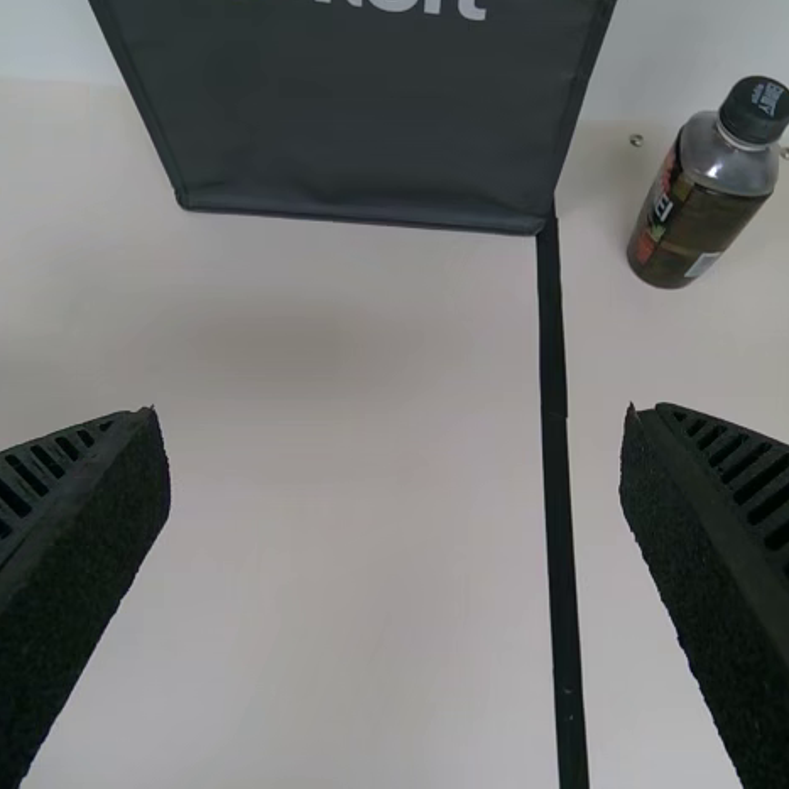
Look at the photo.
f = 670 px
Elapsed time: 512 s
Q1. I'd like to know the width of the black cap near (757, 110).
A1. 0.038 m

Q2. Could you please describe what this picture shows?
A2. Two dark, ribbed gripper fingers reach over a pale surface with a black strip running along it, a dark grey fabric item with partly visible white lettering at the top, and a dark-capped bottle at the upper right.

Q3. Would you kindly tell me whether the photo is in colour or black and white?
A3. In colour, with muted tones.

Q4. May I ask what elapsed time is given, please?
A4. The elapsed time given is 512 s.

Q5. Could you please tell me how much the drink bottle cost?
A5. I'm sorry, but the price can't be told from the photo.

